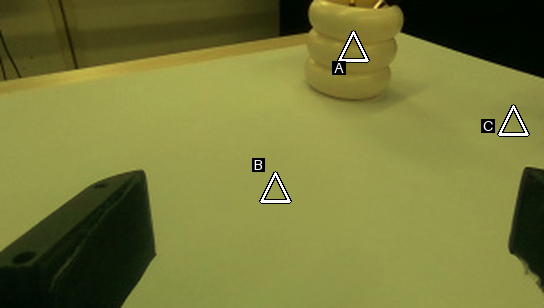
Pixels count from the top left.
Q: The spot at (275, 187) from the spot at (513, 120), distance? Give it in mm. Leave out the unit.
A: 295
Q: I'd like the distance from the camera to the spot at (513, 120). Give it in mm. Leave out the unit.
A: 399
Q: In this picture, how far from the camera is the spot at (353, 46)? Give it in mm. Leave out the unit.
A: 387
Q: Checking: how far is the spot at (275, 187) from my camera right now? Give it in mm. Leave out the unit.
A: 283
